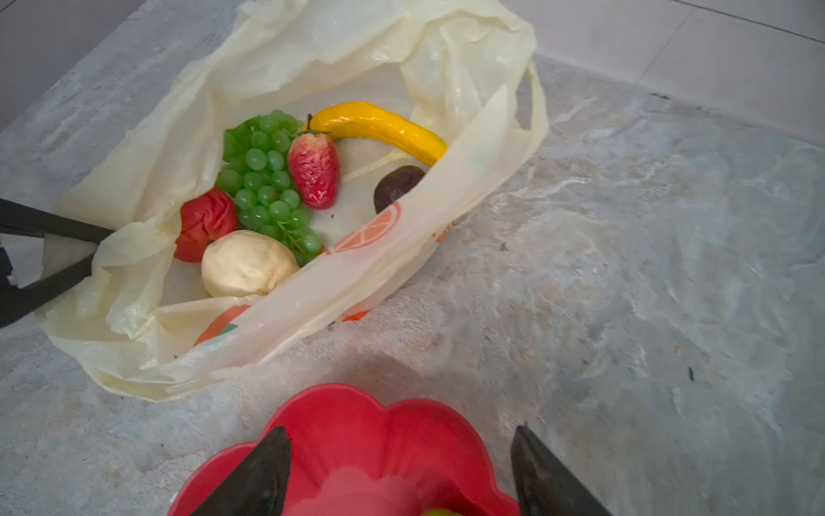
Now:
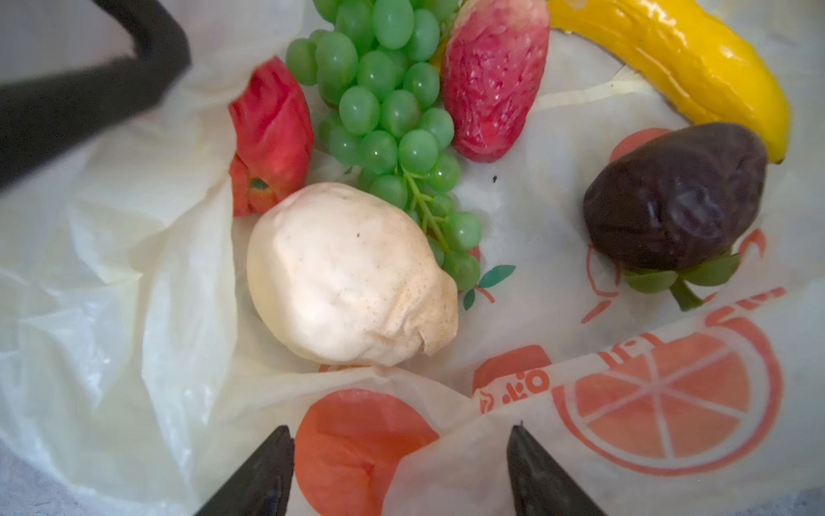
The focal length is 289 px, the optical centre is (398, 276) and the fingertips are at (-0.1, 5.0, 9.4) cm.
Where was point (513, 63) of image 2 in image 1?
[317, 164]
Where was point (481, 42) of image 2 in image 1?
[299, 158]
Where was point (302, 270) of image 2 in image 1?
[228, 265]
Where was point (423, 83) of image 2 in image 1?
[279, 179]
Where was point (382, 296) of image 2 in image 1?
[264, 273]
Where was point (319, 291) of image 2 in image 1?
[237, 273]
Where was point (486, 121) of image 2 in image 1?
[313, 190]
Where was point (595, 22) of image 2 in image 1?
[368, 132]
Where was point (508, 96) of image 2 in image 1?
[319, 177]
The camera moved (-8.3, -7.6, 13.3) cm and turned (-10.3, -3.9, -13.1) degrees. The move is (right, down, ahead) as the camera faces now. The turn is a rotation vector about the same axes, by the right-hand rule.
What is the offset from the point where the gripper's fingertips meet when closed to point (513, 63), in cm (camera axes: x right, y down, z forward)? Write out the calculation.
Match in image 1: (317, 164)
Lens distortion: small
With the camera's turn undone = (317, 164) rotated by (10.3, 3.9, 13.1) degrees = (367, 86)
Shift in x = 367 - 513 = -146 px
Pixels from centre = 367 - 398 = -31 px
Depth = (focal length * move right - pixels from centre * move ahead) / shift = (289 * (-8.3) - (-31) * 13.3) / (-146) = (-2398.7 - (-412.3)) / (-146) = -1986.4 / (-146) = 13.6 cm
Right of the camera: about 5.4 cm
Down from the camera: about -9.4 cm
From the fingertips = (right, down, depth) - fingertips = (5.4, -9.4, 13.6) - (-0.1, 5.0, 9.4) = (5.5, -14.4, 4.2) cm
Between the fingers? no
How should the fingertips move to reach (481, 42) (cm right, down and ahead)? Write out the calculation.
Match in image 1: (299, 158)
Lens distortion: small
With the camera's turn undone = (299, 158) rotated by (10.3, 3.9, 13.1) degrees = (349, 75)
Shift in x = 349 - 481 = -132 px
Pixels from centre = 349 - 398 = -49 px
Depth = (focal length * move right - pixels from centre * move ahead) / shift = (289 * (-8.3) - (-49) * 13.3) / (-132) = (-2398.7 - (-651.7)) / (-132) = -1747 / (-132) = 13.2 cm
Right of the camera: about 3.9 cm
Down from the camera: about -10.0 cm
From the fingertips = (right, down, depth) - fingertips = (3.9, -10.0, 13.2) - (-0.1, 5.0, 9.4) = (4.0, -15.0, 3.8) cm
Between the fingers? no
